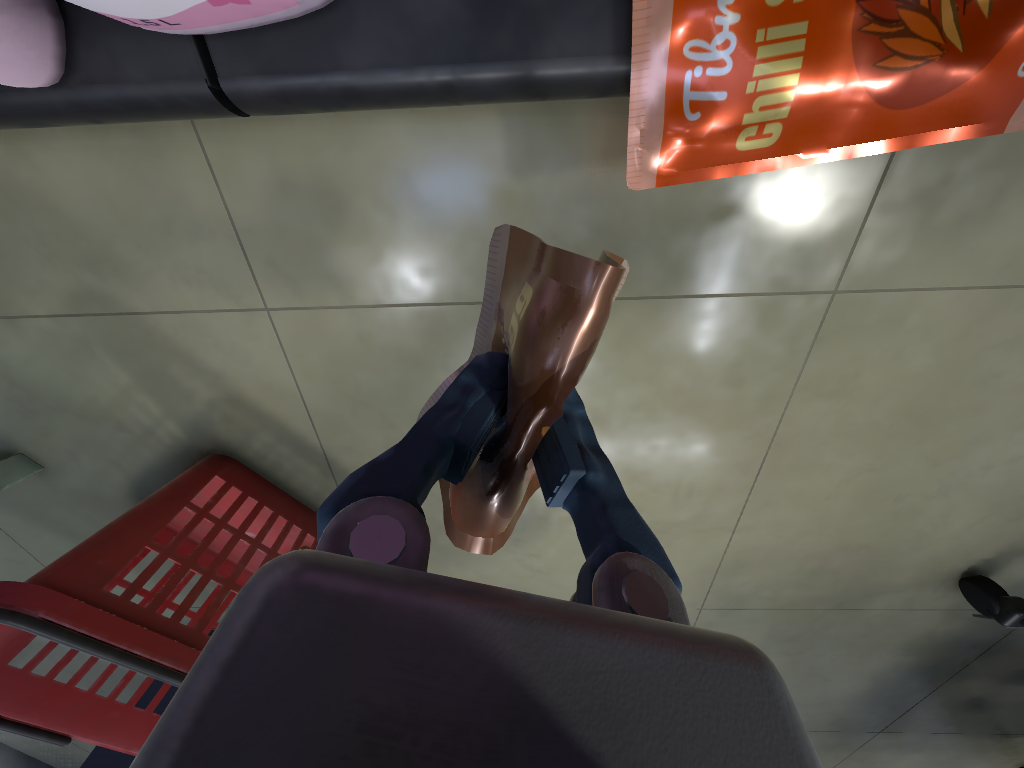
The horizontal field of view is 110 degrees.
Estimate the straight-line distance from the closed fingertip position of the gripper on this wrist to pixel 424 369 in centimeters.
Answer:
32.2

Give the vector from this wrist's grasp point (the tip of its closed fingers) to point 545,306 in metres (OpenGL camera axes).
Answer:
(0.006, 0.018, 0.041)

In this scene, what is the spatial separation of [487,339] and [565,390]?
0.056 m

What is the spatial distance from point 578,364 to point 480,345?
6.2 cm

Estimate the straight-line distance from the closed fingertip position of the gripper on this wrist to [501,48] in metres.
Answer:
0.208

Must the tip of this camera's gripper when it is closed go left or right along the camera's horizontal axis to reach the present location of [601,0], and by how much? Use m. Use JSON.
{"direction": "right", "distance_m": 0.046}

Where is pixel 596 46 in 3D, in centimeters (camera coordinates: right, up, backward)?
(4.8, 19.1, -20.4)

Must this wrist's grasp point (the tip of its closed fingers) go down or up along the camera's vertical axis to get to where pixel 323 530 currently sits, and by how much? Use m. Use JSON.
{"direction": "down", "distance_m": 0.026}

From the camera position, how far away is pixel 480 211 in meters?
0.338

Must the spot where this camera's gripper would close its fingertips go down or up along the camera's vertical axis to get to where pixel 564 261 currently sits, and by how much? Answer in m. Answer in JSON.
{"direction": "up", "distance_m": 0.027}

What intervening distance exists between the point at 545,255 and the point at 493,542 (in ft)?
0.298

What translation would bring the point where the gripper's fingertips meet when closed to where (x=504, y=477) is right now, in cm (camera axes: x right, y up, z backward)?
(-0.4, -2.6, 2.2)

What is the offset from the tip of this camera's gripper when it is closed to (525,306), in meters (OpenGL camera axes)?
(0.001, 0.020, 0.033)

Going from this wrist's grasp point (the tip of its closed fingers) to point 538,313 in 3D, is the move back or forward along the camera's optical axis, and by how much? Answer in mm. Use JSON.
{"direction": "back", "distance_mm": 39}

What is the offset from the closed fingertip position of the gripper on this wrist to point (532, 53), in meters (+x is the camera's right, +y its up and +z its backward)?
(0.010, 0.189, -0.083)

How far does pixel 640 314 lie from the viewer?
0.386 meters

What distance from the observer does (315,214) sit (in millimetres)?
343

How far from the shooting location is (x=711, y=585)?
63.5 centimetres

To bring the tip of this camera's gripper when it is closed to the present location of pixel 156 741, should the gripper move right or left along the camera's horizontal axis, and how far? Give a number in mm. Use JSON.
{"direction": "left", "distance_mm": 31}

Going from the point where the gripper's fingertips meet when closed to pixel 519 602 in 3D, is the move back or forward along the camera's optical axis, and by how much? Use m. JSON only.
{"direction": "back", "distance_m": 0.077}
